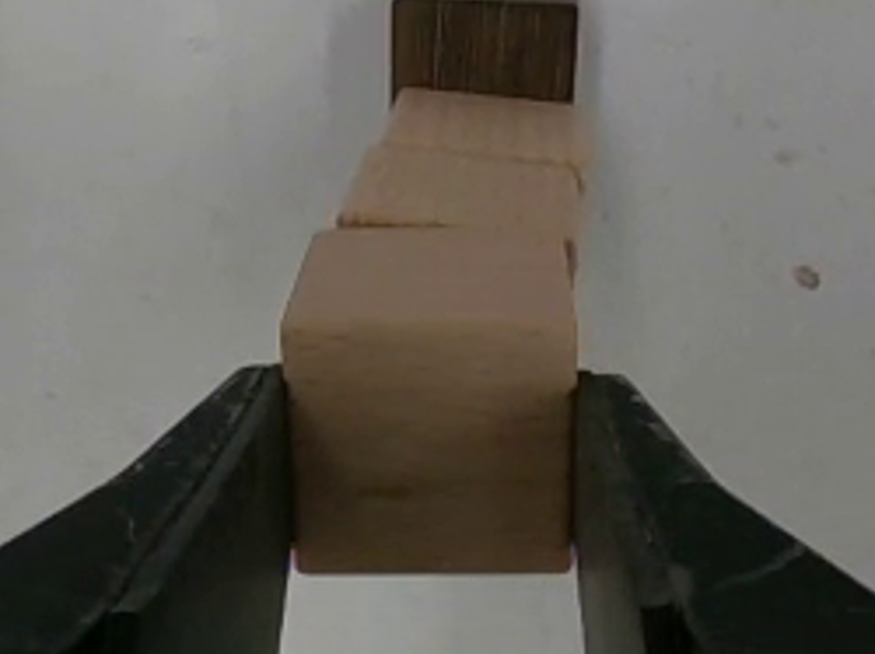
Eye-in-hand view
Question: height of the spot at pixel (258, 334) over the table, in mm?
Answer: 0

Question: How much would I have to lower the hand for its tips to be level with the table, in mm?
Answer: 109

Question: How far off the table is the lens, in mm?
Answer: 242

